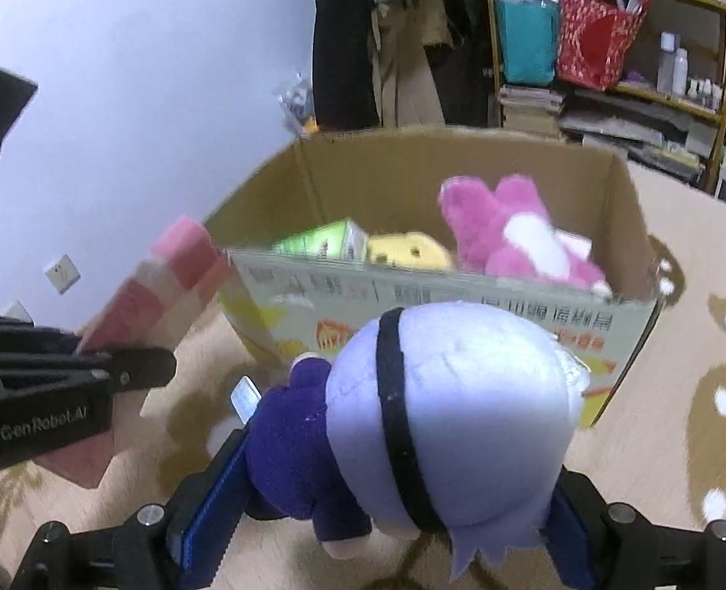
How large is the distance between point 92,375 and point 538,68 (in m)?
1.15

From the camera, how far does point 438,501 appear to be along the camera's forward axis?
7.6 cm

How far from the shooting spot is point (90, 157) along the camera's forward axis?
0.84 meters

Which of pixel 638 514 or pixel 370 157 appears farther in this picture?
pixel 370 157

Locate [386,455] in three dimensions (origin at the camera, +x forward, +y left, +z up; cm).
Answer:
(7.6, -0.5, -3.3)

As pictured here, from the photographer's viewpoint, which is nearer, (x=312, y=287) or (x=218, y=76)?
(x=312, y=287)

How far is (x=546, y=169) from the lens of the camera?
0.24m

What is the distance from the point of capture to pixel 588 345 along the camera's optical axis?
14.3cm

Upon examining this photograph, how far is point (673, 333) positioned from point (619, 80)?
0.93 meters

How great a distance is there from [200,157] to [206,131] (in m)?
0.08

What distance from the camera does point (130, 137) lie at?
35.40 inches

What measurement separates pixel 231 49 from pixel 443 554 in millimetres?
1284

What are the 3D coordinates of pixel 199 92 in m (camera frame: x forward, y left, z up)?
(0.981, 0.489, 0.609)

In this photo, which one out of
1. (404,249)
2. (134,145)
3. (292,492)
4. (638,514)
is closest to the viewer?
(638,514)

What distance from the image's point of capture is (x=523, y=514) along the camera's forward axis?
7.7cm

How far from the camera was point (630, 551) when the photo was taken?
0.165ft

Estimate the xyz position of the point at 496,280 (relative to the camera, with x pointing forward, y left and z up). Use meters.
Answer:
(0.143, -0.051, 0.006)

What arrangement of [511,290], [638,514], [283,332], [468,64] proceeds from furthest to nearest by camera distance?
1. [468,64]
2. [283,332]
3. [511,290]
4. [638,514]

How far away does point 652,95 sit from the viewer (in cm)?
72.1

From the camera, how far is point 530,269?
0.17m

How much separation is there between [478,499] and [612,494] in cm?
15.4

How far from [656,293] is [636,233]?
54mm
